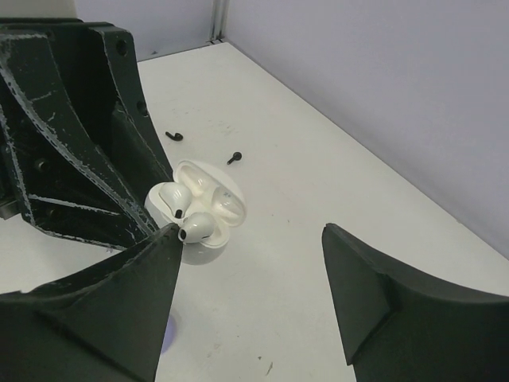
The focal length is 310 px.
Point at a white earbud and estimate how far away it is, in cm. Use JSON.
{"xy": [199, 227], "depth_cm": 15.2}
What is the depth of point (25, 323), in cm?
4.8
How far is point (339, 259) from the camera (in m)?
0.123
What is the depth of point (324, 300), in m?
0.433
